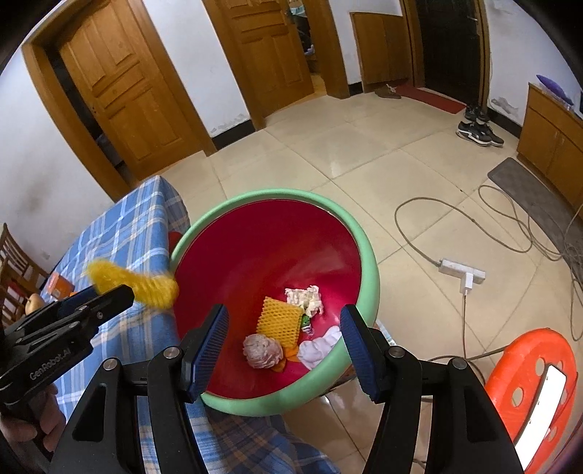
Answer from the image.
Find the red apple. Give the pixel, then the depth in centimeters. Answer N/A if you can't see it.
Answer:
N/A
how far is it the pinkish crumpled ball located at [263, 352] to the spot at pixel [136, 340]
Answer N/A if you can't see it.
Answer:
20.9 cm.
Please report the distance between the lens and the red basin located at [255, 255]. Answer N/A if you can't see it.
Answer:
34.4 cm.
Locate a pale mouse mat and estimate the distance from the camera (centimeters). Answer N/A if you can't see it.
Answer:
N/A
